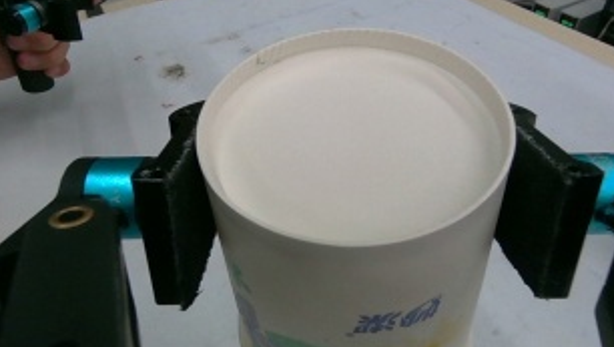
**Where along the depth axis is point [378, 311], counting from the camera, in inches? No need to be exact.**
3

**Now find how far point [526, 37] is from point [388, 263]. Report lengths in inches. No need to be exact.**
17

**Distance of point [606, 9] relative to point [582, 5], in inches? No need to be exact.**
9

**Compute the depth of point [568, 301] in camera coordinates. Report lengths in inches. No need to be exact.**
9

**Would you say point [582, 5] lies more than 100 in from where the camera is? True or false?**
False

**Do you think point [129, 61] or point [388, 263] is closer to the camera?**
point [388, 263]

